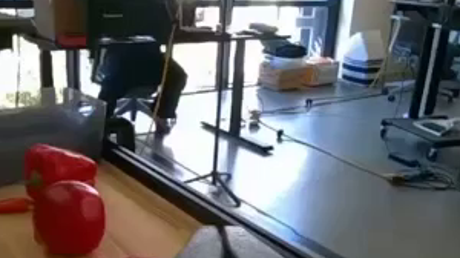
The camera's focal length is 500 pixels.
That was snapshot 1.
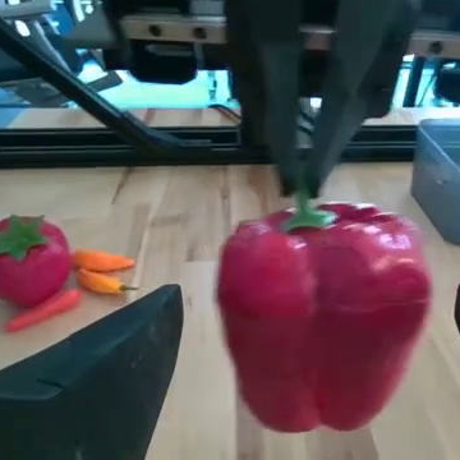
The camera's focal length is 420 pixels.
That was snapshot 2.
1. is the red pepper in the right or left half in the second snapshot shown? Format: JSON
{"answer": "right"}
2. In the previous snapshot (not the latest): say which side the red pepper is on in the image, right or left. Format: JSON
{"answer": "left"}
